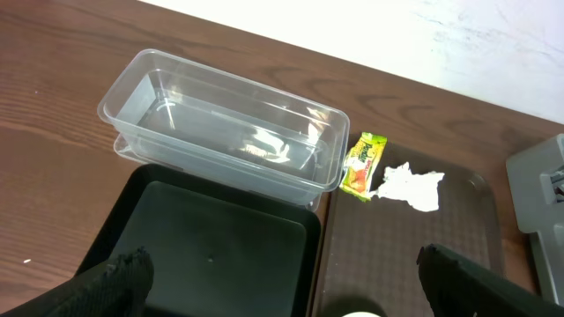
If the white tissue were reflected across the gripper in the camera view, which side of the gripper would it end up on, left or right? Left.
Sliding the camera sideways to get the white tissue out of the shot quickest, which way should it move, left or right? Left.
